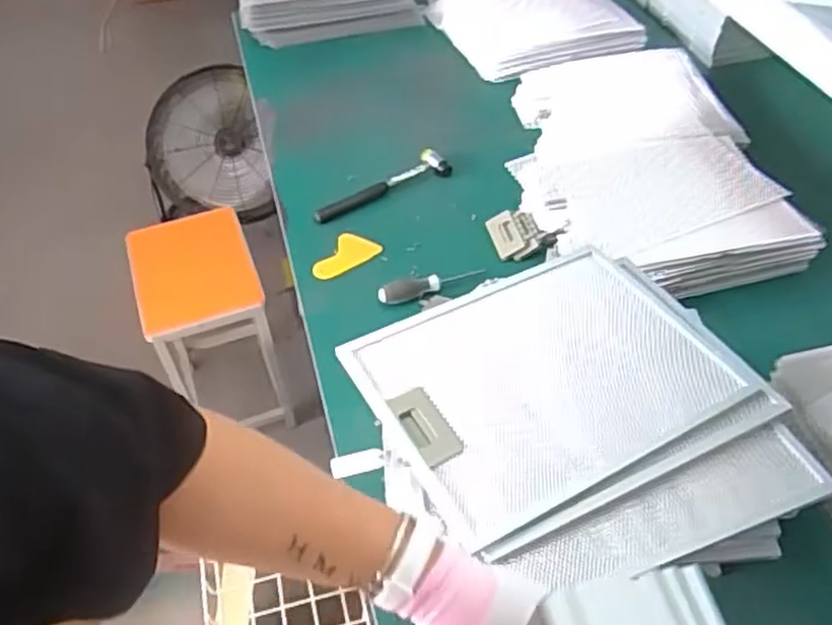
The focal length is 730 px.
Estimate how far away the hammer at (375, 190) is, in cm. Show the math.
Edge pixels: (315, 212), (448, 161)
Real span across the line of sight ≈ 23.0 cm
Span in pixels = √((448 - 315)² + (212 - 161)²) = 142 px
Depth = focal length · real span / span in pixels = 730 · 23.0 / 142 = 118.2 cm
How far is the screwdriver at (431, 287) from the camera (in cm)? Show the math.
Edge pixels: (377, 293), (484, 272)
Real span across the line of sight ≈ 15.3 cm
Span in pixels = √((484 - 377)² + (293 - 272)²) = 109 px
Depth = focal length · real span / span in pixels = 730 · 15.3 / 109 = 102.5 cm
